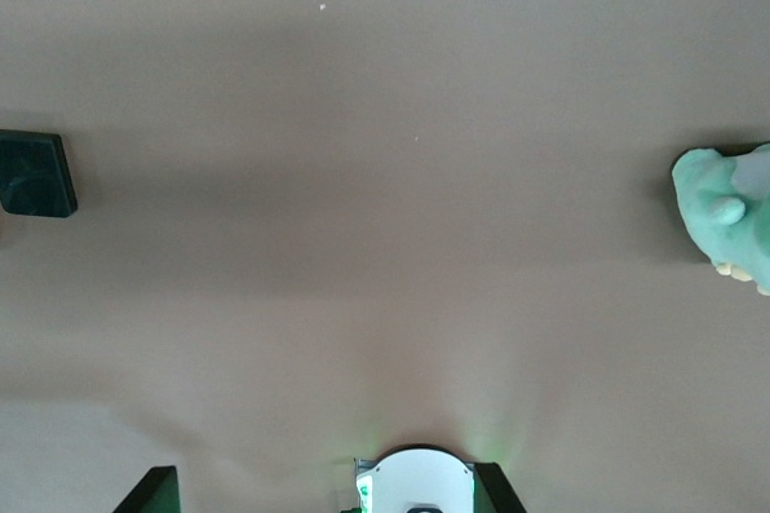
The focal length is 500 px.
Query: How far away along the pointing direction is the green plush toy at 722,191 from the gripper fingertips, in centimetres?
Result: 25
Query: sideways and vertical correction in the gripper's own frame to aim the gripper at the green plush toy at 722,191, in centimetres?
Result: right 31, up 11
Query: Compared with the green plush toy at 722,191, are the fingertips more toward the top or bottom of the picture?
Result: bottom
